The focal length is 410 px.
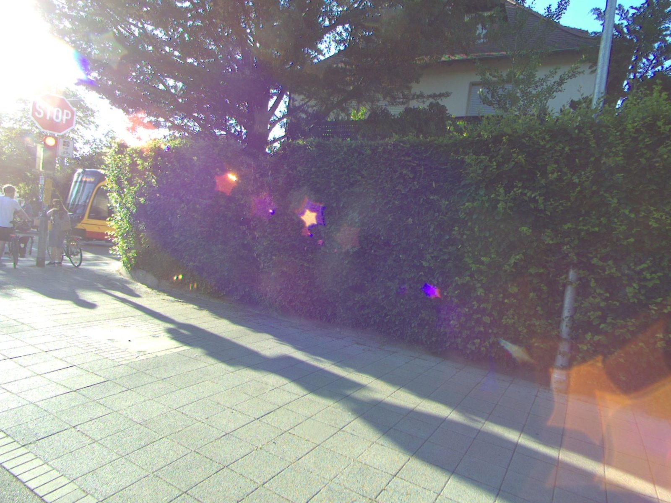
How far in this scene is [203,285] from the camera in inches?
312

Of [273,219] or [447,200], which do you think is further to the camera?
[273,219]

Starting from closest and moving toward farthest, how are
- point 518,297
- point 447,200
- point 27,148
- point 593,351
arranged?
1. point 593,351
2. point 518,297
3. point 447,200
4. point 27,148

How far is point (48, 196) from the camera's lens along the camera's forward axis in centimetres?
5199

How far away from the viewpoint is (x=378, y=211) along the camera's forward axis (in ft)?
19.1

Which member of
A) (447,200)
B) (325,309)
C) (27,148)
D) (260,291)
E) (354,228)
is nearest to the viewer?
(447,200)

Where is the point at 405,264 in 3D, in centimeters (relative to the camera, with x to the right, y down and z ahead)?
(97, 17, 568)

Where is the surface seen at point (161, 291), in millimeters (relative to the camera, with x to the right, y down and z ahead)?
(-3516, 795, 8489)

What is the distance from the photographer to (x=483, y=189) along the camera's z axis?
502 cm

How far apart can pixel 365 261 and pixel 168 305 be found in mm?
3621

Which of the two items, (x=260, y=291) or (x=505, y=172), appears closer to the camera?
(x=505, y=172)

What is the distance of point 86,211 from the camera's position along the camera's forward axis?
61.9 ft

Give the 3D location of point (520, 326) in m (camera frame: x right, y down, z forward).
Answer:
(2.23, 0.87, 4.88)

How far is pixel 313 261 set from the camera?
21.1ft

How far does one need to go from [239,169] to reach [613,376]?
671cm

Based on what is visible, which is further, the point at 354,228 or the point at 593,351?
the point at 354,228

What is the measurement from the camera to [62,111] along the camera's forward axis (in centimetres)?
1036

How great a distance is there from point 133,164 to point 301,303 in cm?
505

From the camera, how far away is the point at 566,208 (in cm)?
461

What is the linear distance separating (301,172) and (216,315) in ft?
8.61

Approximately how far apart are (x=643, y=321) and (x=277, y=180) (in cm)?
524

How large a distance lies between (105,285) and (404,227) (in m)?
6.47

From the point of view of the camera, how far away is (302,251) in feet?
21.6
